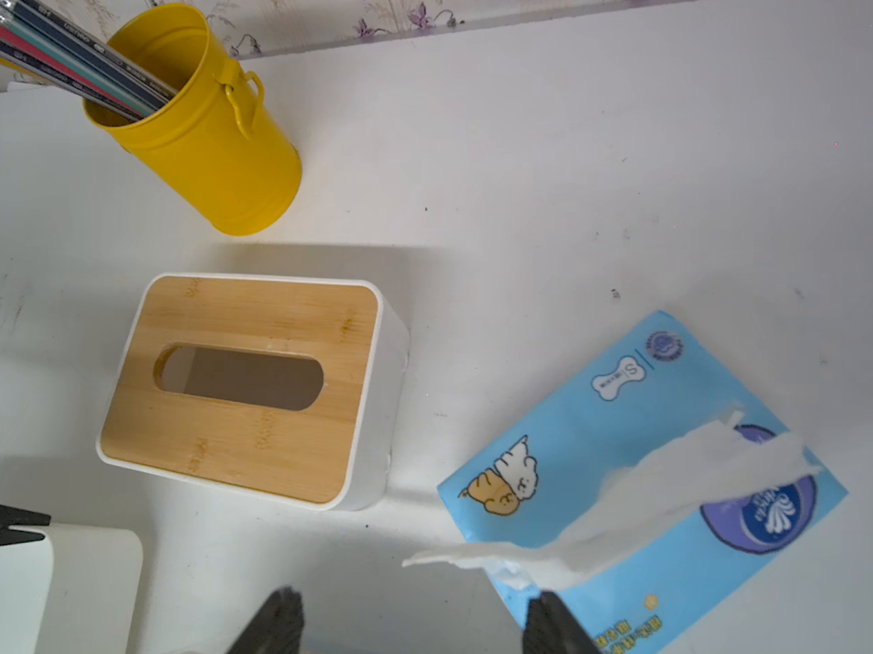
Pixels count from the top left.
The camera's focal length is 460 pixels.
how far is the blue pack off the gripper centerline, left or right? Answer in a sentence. The sideways correction needed to align the end effector with the blue pack is 0.107 meters to the right.
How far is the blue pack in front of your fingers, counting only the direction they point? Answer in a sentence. The fingertips would come level with the blue pack after a forward move of 0.111 meters.
